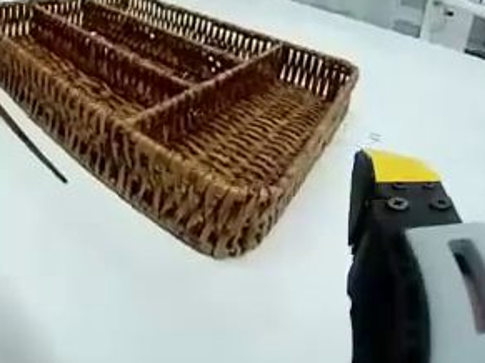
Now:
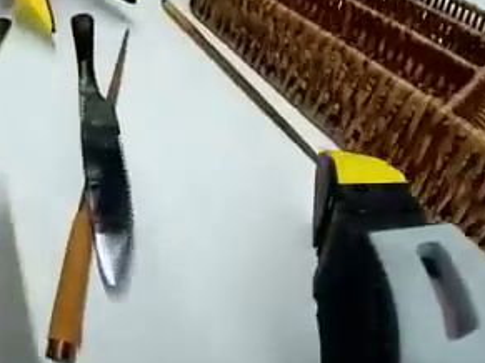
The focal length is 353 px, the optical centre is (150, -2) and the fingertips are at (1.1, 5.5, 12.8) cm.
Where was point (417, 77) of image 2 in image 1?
[147, 96]
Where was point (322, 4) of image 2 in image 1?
[75, 42]
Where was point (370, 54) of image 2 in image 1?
[110, 81]
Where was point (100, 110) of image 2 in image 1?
out of view
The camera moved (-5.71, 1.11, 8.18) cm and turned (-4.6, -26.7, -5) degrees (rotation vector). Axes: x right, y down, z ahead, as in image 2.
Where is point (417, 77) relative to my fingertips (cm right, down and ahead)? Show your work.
Match in image 1: (147, 96)
Lens distortion: too large to triangulate
Estimated depth ≈ 18.5 cm
Right of the camera ≈ 18.1 cm
Down from the camera ≈ 5.4 cm
From the fingertips = (right, down, depth) − fingertips = (18.1, 5.4, 18.5) − (1.1, 5.5, 12.8) = (17.0, -0.1, 5.7) cm
Would closing now pinch that exact spot? no
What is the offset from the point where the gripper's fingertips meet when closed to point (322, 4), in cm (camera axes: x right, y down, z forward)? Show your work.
Match in image 1: (75, 42)
Lens distortion: too large to triangulate
Estimated depth ≈ 27.6 cm
Right of the camera ≈ 14.7 cm
Down from the camera ≈ 0.5 cm
From the fingertips = (right, down, depth) − fingertips = (14.7, 0.5, 27.6) − (1.1, 5.5, 12.8) = (13.6, -5.0, 14.8) cm
Would closing now pinch that exact spot? no
